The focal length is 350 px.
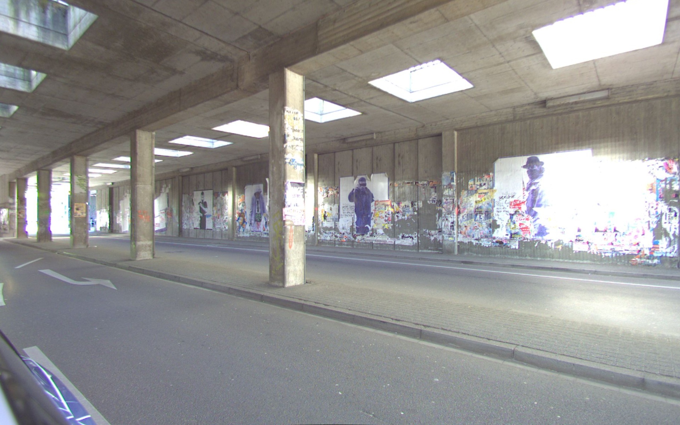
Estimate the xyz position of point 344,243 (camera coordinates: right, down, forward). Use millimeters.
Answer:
(465, 1473, 16454)

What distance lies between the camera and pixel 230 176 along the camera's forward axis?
22164 millimetres

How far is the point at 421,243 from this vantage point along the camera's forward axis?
14.0 metres

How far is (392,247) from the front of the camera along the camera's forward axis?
14800 millimetres

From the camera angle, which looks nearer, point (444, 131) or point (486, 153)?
point (486, 153)

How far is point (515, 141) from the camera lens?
11.7 m

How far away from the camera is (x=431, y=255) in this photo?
13063mm

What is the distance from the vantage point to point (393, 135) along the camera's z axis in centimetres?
1449

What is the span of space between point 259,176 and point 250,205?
73.6 inches

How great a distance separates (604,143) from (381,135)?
7585 millimetres

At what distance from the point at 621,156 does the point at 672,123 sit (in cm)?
128

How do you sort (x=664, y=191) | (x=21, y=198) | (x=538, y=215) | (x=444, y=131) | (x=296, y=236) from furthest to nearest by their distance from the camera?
1. (x=21, y=198)
2. (x=444, y=131)
3. (x=538, y=215)
4. (x=664, y=191)
5. (x=296, y=236)

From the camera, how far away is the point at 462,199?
12.9 m

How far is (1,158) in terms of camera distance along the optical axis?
20.0 metres

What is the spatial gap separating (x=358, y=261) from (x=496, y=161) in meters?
5.77

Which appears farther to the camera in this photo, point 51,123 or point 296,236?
point 51,123

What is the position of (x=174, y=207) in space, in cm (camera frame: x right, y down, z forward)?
(-1247, -28, 2755)

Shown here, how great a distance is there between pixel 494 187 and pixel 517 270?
332 centimetres

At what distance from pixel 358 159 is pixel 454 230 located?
5440 millimetres

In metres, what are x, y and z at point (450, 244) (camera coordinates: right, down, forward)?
(4.24, 1.18, 12.94)

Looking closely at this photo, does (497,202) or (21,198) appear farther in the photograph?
(21,198)

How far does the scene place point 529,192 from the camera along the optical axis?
37.5ft

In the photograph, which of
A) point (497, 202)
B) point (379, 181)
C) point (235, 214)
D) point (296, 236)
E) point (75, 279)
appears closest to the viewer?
point (296, 236)
